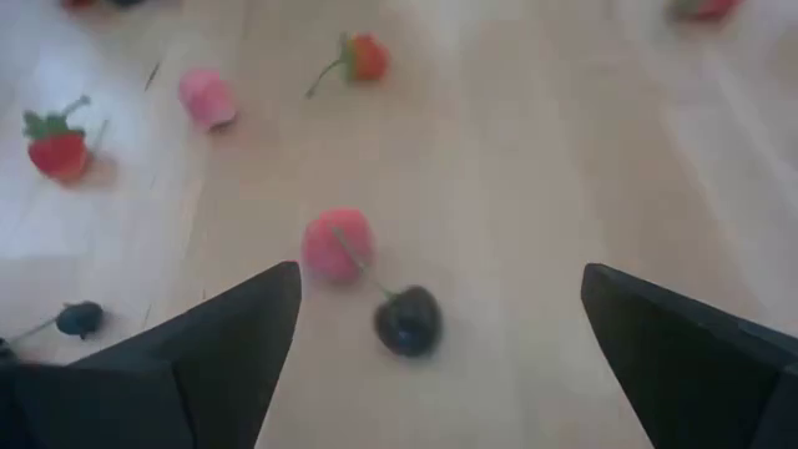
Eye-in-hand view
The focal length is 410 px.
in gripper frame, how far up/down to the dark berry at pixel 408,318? down: 2.7 centimetres
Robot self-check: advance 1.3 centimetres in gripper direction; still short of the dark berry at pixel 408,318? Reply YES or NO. YES
